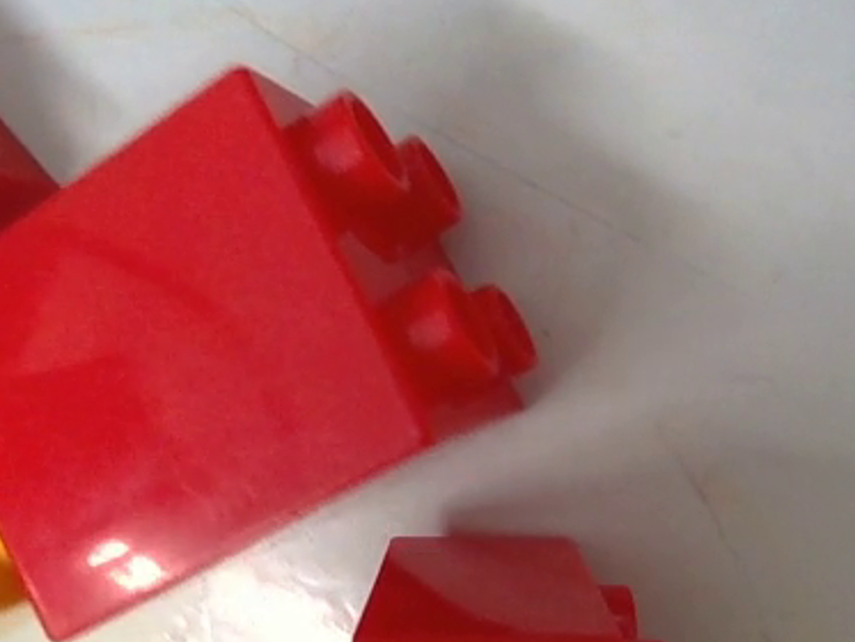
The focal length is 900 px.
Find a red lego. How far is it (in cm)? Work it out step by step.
Position in the image: (232, 324)
Endpoints: (118, 151), (303, 512)
Span in the image = sqrt((303 - 118)^2 + (512 - 151)^2) = 406 px
True span: about 3.1 cm
Depth = focal length * true span / span in the image = 900 * 3.1 / 406 = 6.9 cm
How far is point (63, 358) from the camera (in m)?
0.071
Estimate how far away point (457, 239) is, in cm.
9.5
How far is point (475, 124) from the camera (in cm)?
9.3
